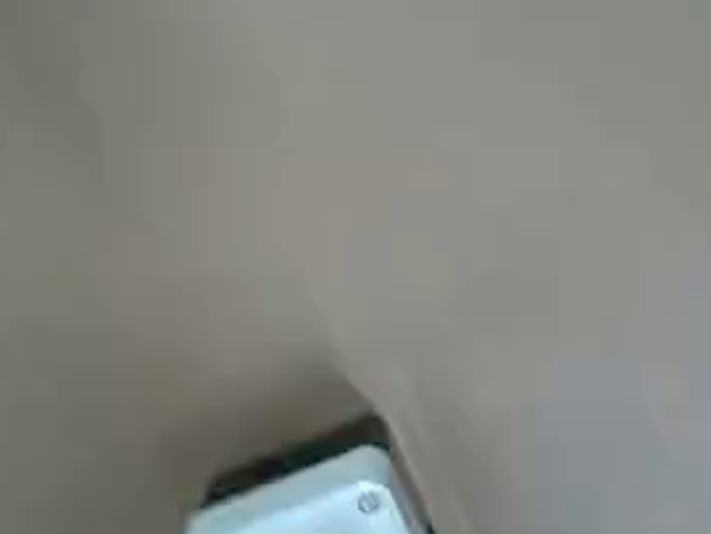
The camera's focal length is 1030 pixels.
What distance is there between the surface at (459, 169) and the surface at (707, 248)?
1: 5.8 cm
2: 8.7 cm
2
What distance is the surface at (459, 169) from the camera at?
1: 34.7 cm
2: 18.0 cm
1
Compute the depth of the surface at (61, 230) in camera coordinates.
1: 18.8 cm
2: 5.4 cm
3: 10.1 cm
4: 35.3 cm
4
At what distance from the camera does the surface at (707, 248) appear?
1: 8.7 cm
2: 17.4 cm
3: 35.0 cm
3
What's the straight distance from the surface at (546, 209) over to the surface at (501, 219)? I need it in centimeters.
1.5 cm
